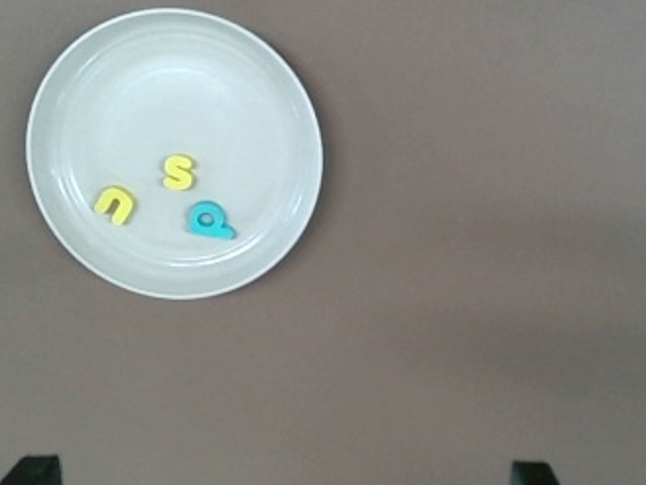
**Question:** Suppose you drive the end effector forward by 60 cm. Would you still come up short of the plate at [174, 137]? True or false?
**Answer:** false

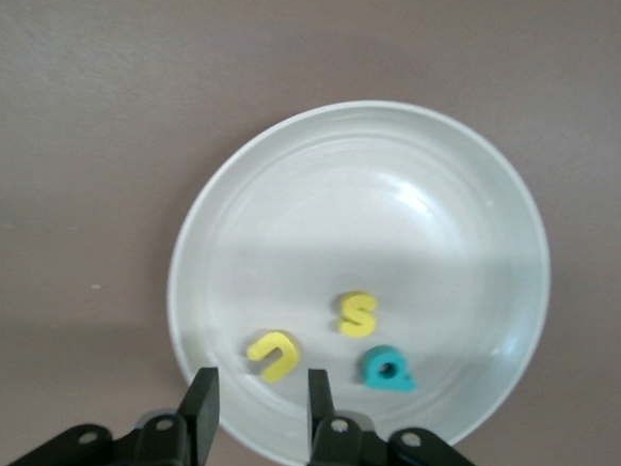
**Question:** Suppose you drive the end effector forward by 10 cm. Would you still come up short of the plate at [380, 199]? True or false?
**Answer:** false

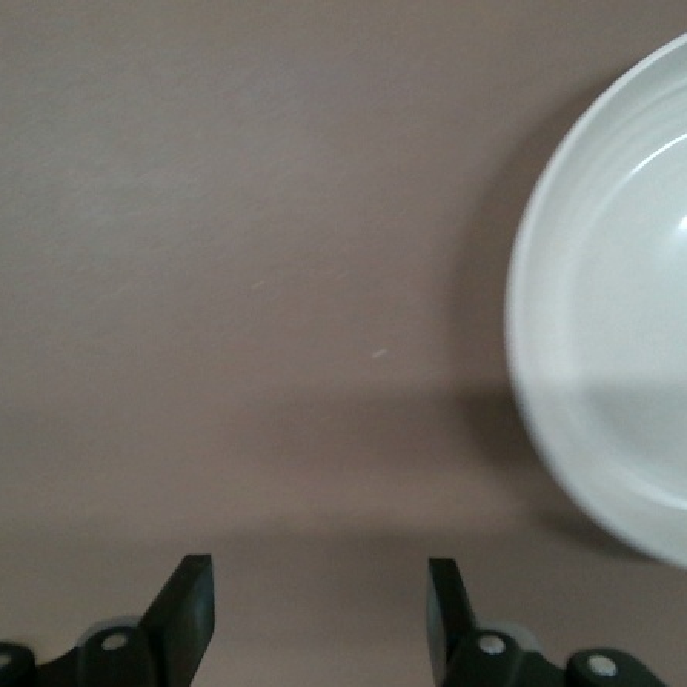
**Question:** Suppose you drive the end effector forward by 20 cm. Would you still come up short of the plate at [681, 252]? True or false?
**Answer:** false

